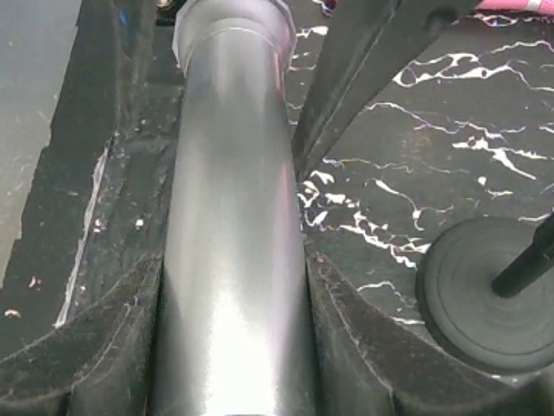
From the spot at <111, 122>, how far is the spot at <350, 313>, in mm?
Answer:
It comes to 428 mm.
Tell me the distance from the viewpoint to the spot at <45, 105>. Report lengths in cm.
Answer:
It's 50.3 cm away.
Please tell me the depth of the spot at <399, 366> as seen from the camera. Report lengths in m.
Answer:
Its depth is about 0.082 m.
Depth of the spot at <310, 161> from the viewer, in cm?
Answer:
Around 20.5 cm.
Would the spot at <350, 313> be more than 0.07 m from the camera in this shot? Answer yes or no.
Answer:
Yes.
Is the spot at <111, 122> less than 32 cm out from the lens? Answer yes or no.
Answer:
No.
